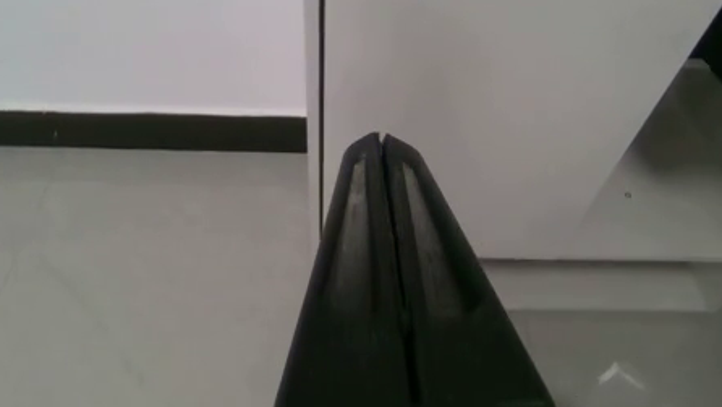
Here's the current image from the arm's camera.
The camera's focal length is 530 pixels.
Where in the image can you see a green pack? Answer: not in the image
